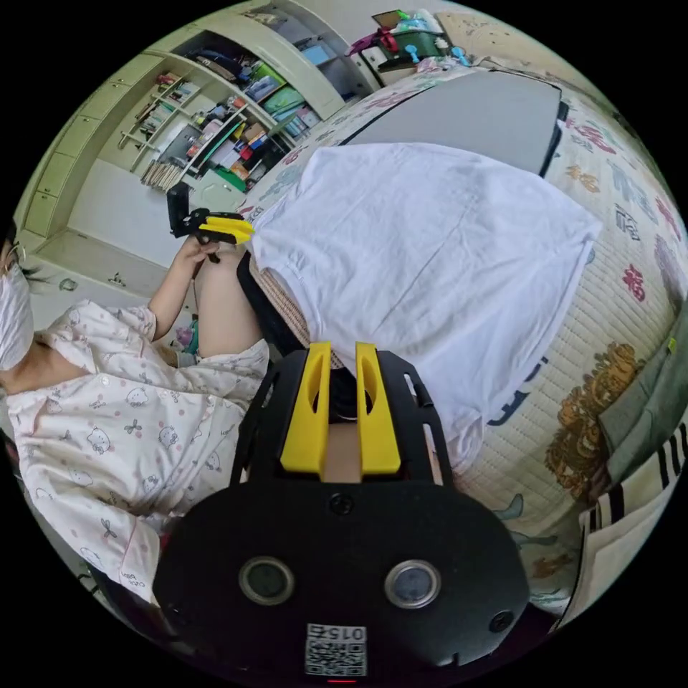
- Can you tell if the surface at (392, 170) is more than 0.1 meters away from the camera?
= Yes.
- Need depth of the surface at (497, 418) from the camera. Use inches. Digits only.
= 6.6
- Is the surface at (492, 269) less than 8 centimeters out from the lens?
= No.
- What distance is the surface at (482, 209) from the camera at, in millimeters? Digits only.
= 188
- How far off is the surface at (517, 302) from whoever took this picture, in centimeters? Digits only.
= 16.4
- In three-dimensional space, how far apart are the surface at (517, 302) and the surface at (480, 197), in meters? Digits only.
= 0.157
